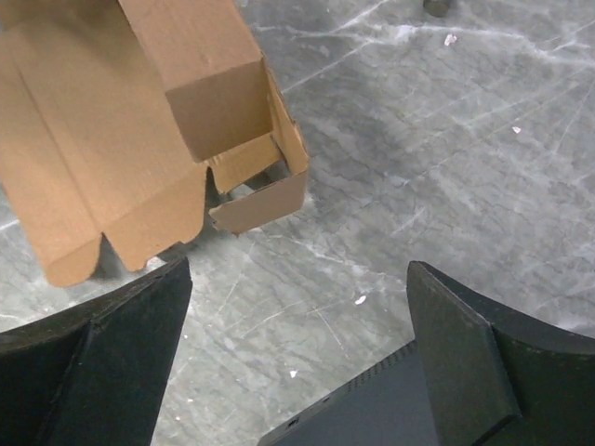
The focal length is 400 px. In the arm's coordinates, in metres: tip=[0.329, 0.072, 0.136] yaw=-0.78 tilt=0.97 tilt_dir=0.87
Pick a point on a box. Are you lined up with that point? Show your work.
Box: at (111, 111)
Spot straight below the gripper: (327, 266)
Error right in the picture: about -0.159 m
Error up in the picture: about 0.113 m
Picture right, in the arm's axes = (cos(yaw), sin(yaw)) = (cos(-0.78), sin(-0.78)) = (0.711, -0.703)
Picture up, in the arm's axes = (-sin(yaw), cos(yaw)) = (0.703, 0.711)
Move = error right * picture right + error up * picture up = -0.159 * (0.711, -0.703) + 0.113 * (0.703, 0.711) = (-0.034, 0.192) m
Goal = tip + move = (0.329, 0.072) + (-0.034, 0.192) = (0.295, 0.264) m
Distance to move = sqrt((-0.034)^2 + 0.192^2) = 0.195 m
Lined up (within 0.02 m)? 0.195 >= 0.02, so no
